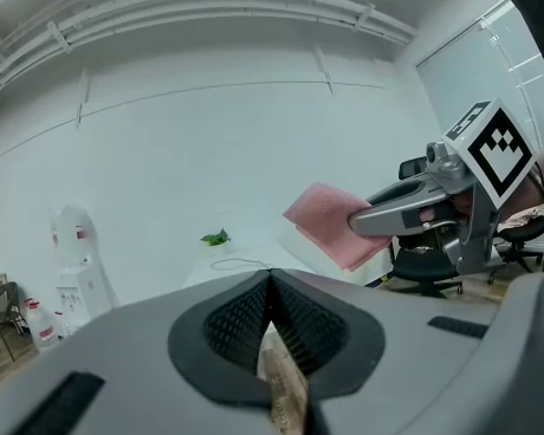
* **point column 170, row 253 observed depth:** 4.2 feet
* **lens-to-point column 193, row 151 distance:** 4.1 feet
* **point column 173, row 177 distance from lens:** 4.1 feet
